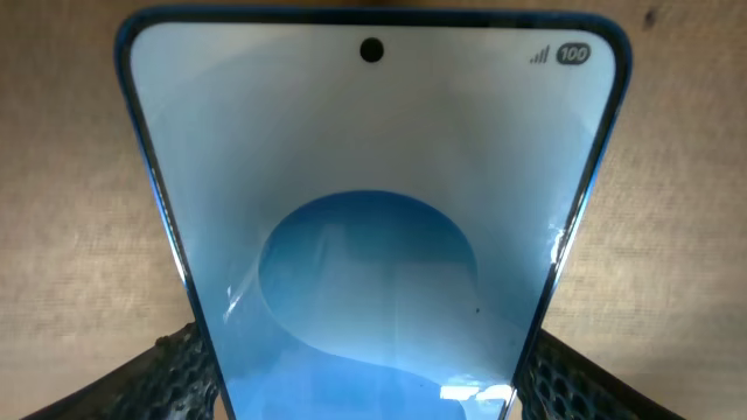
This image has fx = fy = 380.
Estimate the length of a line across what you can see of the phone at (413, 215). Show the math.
Physical span ≈ 7.6 cm
Edge pixels: (161, 212), (578, 218)
Apparent span = sqrt((578 - 161)^2 + (218 - 212)^2) = 417 px
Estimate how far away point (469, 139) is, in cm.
6.1
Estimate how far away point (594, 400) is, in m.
0.064
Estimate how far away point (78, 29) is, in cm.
9.3
